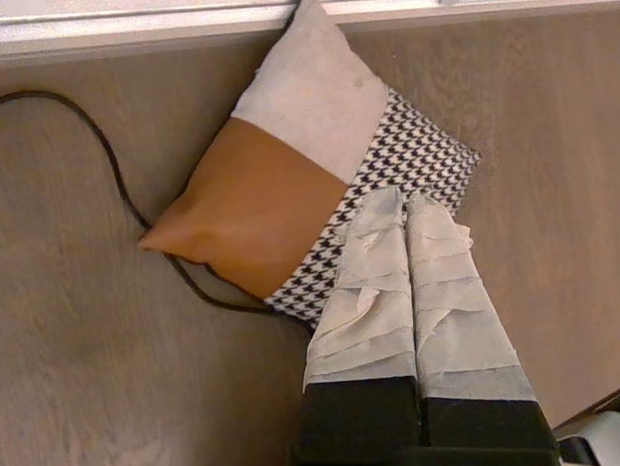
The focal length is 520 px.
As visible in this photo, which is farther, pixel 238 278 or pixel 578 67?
pixel 578 67

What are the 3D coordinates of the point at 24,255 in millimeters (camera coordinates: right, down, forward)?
(-395, 32, 741)

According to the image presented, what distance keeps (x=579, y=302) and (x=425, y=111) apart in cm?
53.7

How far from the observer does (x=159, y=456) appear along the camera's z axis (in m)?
0.810

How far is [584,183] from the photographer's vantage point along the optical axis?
44.91 inches

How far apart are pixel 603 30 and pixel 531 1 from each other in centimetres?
34.5

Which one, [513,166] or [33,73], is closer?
[33,73]

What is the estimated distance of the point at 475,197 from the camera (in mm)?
1024

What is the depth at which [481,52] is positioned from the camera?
1.035 metres

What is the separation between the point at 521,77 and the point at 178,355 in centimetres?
88.6

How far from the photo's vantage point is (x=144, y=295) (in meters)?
0.799

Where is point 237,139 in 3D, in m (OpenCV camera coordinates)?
(-0.102, -0.133, 0.737)

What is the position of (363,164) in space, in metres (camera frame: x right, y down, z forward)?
(0.083, -0.105, 0.782)

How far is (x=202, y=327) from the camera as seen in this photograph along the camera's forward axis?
830mm

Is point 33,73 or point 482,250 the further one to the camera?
point 482,250

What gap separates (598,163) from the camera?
3.808 ft

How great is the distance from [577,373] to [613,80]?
70.4cm

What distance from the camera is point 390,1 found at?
871mm

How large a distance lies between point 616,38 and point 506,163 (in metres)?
0.490

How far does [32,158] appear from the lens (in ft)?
2.444

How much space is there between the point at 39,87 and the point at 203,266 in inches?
13.51
